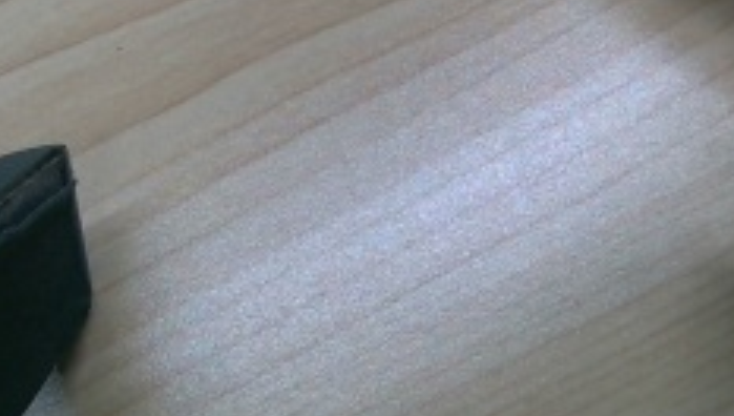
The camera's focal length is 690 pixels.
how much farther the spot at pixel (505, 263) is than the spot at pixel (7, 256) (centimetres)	3.1
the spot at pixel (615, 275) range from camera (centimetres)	10.0
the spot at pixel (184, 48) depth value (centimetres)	11.3
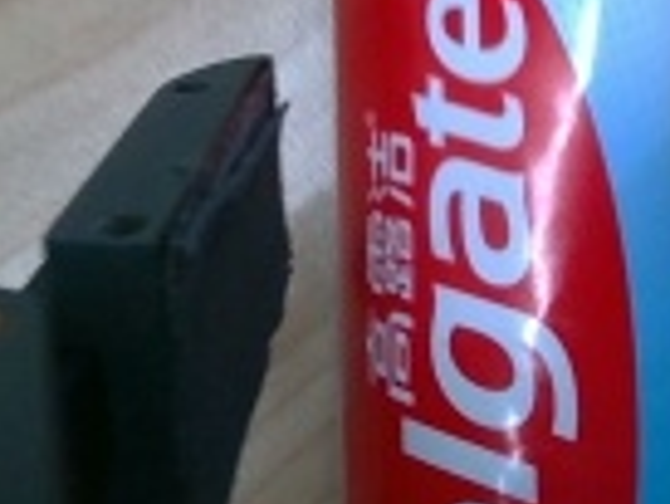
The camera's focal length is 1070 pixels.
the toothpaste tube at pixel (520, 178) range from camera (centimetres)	9.7
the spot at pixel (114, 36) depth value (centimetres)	13.5
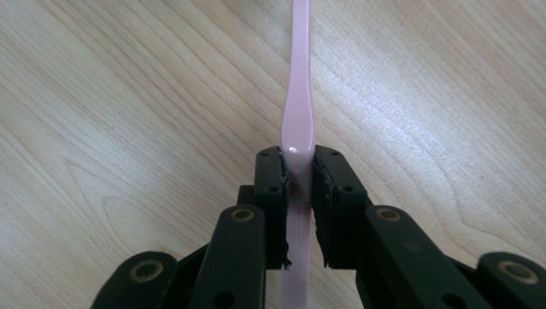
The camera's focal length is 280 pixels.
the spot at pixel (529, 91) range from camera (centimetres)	13.3
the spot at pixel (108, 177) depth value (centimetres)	15.5
